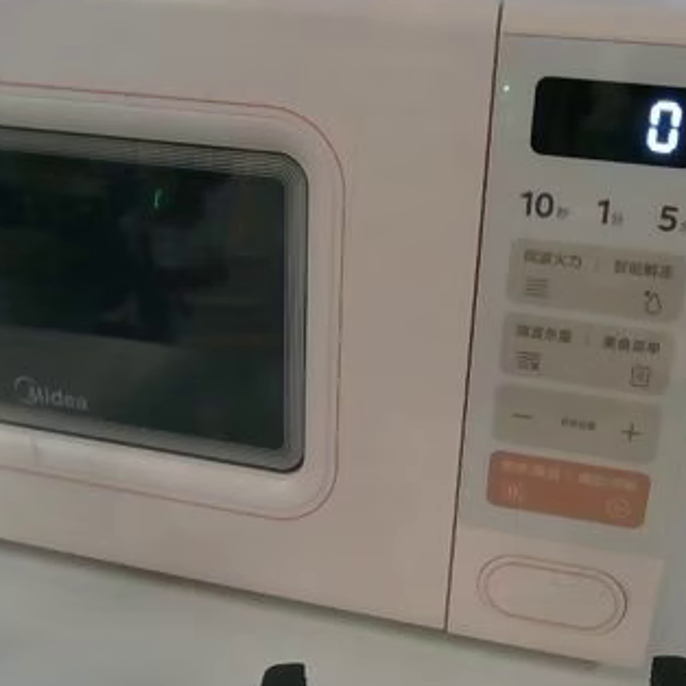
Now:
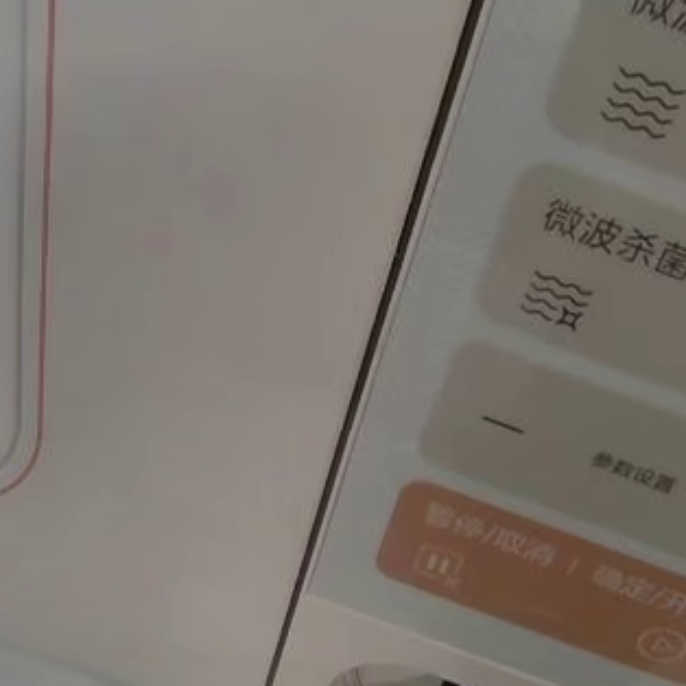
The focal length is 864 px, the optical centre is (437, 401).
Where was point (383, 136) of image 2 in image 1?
[456, 316]
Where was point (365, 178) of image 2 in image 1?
[452, 332]
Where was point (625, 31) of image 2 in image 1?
[525, 266]
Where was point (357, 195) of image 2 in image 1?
[450, 339]
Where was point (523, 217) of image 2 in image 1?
[509, 333]
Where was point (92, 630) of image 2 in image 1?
[359, 583]
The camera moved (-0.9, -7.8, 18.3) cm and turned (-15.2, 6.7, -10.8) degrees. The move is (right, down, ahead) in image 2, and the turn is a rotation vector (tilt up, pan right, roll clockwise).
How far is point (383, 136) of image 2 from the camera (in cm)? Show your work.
Match in image 1: (456, 316)
Lens distortion: small
With the camera's turn undone = (456, 316) rotated by (15.2, -6.7, 10.8) degrees = (392, 69)
Disparity in y = 69 - 136 = -67 px
Pixels from centre = 69 - 401 = -332 px
Depth = (focal length * move down - pixels from centre * move ahead) / disparity = (864 * (-7.8) - (-332) * 18.3) / (-67) = (-6739.2 - (-6075.6)) / (-67) = -663.6 / (-67) = 9.9 cm
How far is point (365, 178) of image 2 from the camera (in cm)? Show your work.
Match in image 1: (452, 332)
Lens distortion: small
With the camera's turn undone = (452, 332) rotated by (15.2, -6.7, 10.8) degrees = (385, 85)
Disparity in y = 85 - 178 = -93 px
Pixels from centre = 85 - 401 = -316 px
Depth = (focal length * move down - pixels from centre * move ahead) / disparity = (864 * (-7.8) - (-316) * 18.3) / (-93) = (-6739.2 - (-5782.8)) / (-93) = -956.4 / (-93) = 10.3 cm
